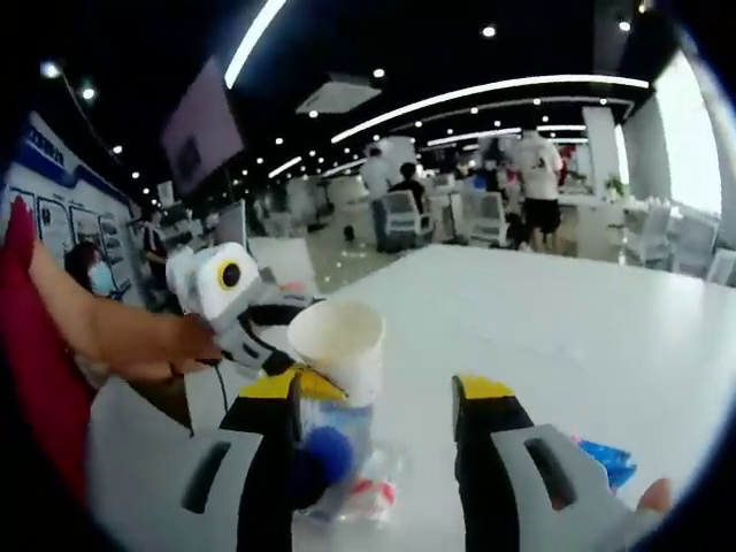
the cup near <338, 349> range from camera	17 cm
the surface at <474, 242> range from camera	266 cm
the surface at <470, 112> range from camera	409 cm
